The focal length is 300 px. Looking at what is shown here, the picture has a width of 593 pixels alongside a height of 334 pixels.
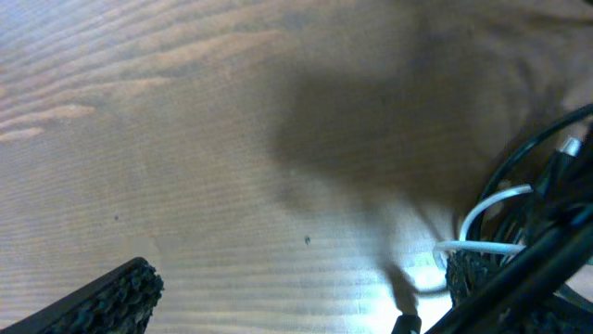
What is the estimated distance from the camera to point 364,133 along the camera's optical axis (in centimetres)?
16.6

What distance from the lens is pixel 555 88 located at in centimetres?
13.8

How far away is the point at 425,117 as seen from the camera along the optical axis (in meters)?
0.156

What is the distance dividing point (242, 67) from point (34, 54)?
0.206 m

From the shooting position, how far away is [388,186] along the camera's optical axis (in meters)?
0.162

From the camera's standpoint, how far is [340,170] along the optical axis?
0.559 feet

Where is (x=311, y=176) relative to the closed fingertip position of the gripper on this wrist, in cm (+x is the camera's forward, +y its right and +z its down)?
(8.1, 0.8, -2.8)

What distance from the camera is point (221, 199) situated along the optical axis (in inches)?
7.67

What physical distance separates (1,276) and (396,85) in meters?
0.363

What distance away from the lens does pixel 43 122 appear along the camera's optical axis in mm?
253

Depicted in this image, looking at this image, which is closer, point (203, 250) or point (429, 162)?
point (429, 162)

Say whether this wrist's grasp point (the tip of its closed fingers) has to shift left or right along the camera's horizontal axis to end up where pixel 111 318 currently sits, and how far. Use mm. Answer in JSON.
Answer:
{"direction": "left", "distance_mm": 47}

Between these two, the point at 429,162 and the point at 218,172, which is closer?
the point at 429,162

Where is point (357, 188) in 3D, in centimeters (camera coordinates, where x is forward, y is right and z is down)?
(16.7, 3.2, 1.2)

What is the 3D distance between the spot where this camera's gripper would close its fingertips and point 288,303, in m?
0.097

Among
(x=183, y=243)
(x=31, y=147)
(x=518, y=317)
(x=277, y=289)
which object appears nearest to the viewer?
(x=518, y=317)

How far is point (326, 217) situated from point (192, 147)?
10.2 centimetres

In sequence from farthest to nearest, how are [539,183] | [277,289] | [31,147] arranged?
[31,147] > [277,289] > [539,183]

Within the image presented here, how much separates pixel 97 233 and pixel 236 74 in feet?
0.538

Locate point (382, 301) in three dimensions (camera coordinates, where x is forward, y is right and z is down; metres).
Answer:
(0.162, 0.045, 0.073)

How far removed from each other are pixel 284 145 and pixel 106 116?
0.150m

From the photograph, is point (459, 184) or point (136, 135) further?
point (136, 135)

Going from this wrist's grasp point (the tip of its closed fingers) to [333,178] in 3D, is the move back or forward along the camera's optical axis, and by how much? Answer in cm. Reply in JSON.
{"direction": "forward", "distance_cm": 7.6}

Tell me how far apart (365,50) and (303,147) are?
0.210 ft

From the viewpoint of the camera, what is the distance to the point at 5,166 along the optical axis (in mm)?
267

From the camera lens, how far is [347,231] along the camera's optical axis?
0.169 metres

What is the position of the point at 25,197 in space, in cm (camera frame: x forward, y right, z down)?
(25.8, -23.7, 2.6)
